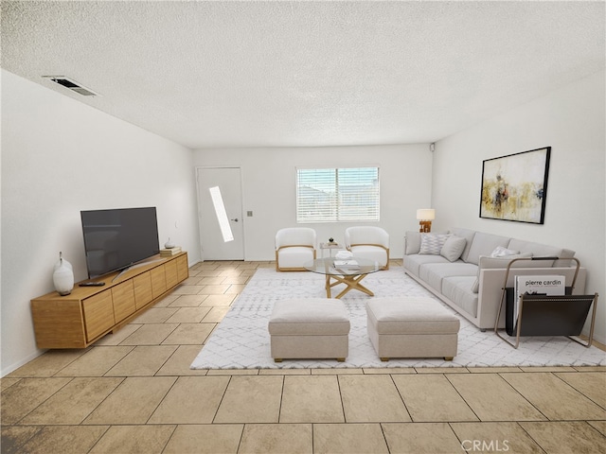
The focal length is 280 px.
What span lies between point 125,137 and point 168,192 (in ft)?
4.48

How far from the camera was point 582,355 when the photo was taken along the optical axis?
8.48 ft

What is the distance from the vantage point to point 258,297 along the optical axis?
4293mm

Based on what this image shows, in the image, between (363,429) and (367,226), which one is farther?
(367,226)

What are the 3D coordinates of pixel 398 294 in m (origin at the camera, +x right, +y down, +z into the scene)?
(1.43, 1.02, 4.28)

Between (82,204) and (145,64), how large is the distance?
1903 mm

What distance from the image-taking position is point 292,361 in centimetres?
259

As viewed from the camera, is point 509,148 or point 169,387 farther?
point 509,148

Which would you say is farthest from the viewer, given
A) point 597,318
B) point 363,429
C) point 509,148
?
point 509,148

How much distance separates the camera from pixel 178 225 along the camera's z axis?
572 centimetres

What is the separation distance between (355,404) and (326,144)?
17.0 feet

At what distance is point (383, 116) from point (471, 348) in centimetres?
316

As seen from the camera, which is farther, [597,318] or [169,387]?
[597,318]

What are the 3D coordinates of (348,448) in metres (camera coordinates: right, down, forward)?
(0.27, 1.32, 1.69)

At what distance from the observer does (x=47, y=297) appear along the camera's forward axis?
2715mm

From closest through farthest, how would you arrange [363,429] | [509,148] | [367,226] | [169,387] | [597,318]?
[363,429] < [169,387] < [597,318] < [509,148] < [367,226]

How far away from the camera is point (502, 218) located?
4.12 meters

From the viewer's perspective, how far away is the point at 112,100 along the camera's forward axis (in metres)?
3.30

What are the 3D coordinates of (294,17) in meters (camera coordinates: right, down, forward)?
(-0.06, -1.35, 1.83)

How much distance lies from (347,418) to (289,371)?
0.68 m

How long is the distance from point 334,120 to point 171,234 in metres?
3.63

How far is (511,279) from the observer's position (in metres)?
2.84

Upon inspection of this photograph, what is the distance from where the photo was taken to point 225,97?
3.26 m
